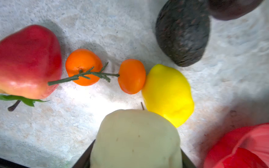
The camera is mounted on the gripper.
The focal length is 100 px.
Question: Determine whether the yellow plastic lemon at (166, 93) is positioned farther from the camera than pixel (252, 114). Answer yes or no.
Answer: no

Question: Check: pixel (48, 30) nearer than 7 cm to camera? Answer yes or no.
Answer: no

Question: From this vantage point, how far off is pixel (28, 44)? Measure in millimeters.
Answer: roughly 99 mm

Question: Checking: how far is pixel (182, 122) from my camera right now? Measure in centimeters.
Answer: roughly 12.9 cm

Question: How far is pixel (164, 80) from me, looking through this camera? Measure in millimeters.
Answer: roughly 117 mm

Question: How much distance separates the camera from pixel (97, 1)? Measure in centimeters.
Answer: roughly 12.9 cm

